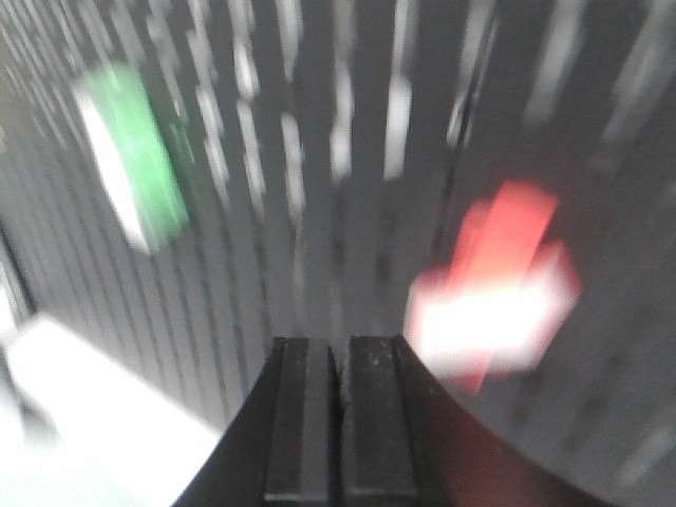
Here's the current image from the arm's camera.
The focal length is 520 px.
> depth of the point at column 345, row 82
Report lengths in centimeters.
14.2 cm.
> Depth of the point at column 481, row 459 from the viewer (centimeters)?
6.9 cm.
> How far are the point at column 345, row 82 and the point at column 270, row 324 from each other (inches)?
4.2 in.
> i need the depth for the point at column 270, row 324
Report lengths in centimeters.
20.9 cm.
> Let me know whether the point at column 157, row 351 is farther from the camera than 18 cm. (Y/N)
Y.
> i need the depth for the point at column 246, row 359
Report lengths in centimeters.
22.7 cm.
